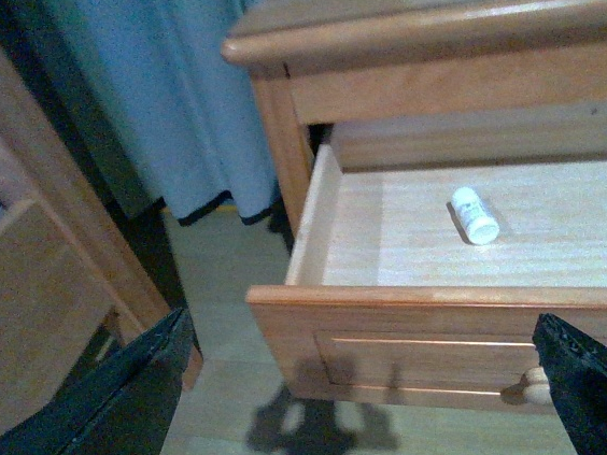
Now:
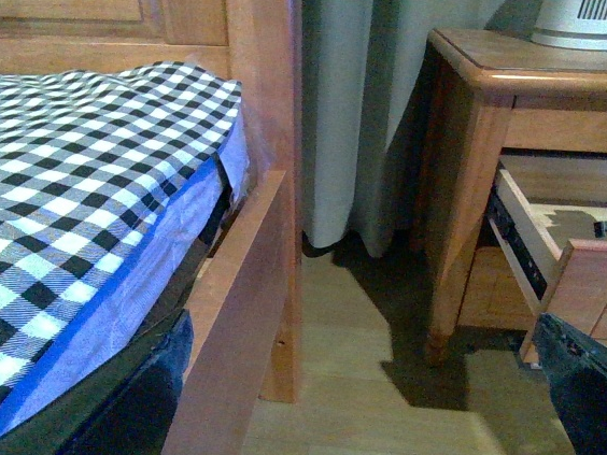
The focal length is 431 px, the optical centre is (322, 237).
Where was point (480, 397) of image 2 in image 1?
hidden
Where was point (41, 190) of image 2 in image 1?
out of view
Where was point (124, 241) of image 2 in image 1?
out of view
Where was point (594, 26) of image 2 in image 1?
out of view
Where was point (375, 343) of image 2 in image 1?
hidden
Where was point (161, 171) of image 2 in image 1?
out of view
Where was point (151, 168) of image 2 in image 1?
out of view
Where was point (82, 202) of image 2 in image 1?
out of view
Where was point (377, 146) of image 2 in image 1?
hidden
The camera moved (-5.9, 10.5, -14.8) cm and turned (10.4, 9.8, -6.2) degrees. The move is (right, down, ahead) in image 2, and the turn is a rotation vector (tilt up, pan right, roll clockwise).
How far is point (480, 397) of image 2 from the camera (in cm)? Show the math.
Match in image 1: hidden, so can't triangulate
Depth ≈ 68.1 cm
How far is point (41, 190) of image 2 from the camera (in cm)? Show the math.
Match in image 1: out of view, so can't triangulate
Depth ≈ 21.4 cm
